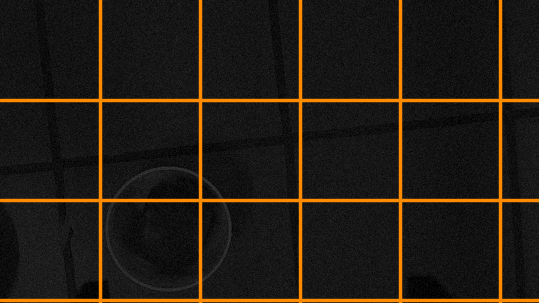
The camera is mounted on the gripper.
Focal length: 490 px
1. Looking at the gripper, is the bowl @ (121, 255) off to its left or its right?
left
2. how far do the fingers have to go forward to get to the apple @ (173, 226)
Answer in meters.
0.292 metres
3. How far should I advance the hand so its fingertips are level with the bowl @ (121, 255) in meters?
0.301 metres
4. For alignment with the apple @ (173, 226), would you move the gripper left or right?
left
